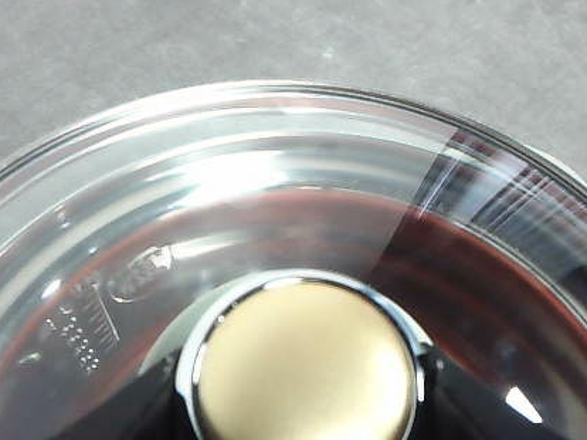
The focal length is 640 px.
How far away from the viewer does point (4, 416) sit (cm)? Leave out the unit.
17.5
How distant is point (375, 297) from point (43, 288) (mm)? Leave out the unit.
107
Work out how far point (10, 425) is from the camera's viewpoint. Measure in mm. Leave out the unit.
175
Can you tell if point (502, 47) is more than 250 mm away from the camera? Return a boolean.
True
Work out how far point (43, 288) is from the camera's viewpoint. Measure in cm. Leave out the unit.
18.2
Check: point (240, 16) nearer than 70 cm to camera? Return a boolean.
True
